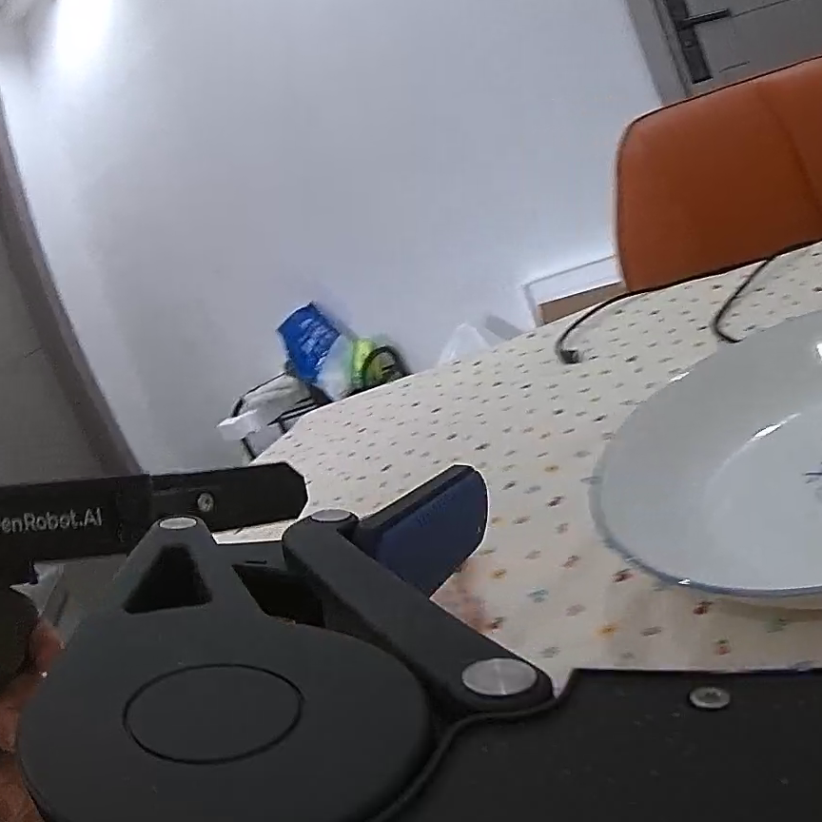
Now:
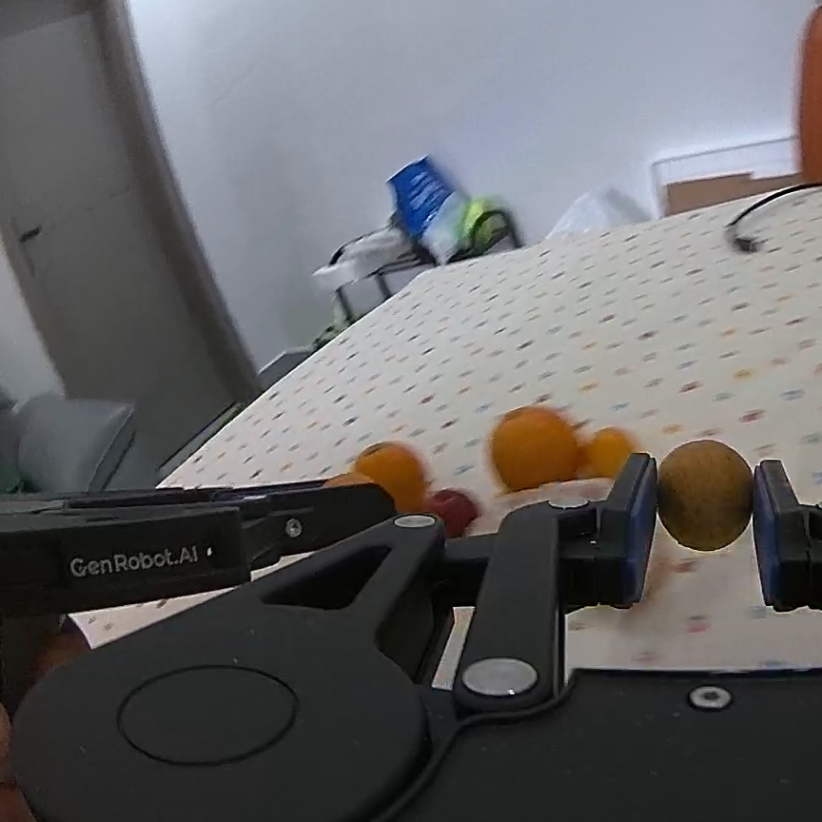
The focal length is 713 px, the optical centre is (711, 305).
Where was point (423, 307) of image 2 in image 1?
[305, 445]
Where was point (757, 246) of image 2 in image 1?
[579, 357]
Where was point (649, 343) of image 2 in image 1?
[482, 454]
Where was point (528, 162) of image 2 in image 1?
[407, 296]
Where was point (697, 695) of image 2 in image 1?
on the gripper
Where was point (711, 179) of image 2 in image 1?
[581, 293]
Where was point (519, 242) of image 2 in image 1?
[409, 375]
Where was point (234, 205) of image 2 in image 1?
[134, 362]
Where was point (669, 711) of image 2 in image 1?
on the gripper
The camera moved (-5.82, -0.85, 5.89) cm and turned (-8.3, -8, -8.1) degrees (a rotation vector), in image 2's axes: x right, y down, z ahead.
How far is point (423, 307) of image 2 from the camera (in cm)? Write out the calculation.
Same point in image 1: (305, 445)
Lens distortion: too large to triangulate
Depth by eye ≈ 58.9 cm
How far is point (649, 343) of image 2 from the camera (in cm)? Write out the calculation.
Same point in image 1: (482, 454)
Lens distortion: too large to triangulate
Depth by eye ≈ 41.0 cm
